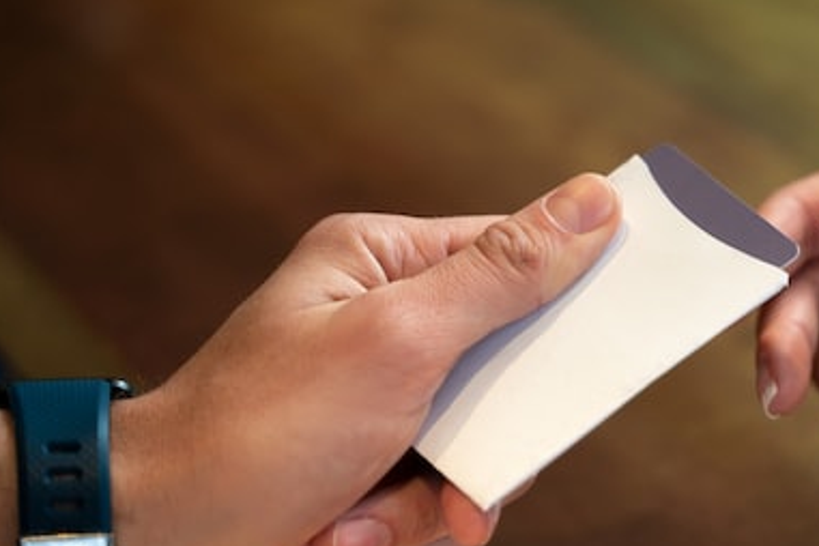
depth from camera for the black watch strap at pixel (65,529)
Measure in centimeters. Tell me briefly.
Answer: The black watch strap at pixel (65,529) has a depth from the camera of 48.4 cm.
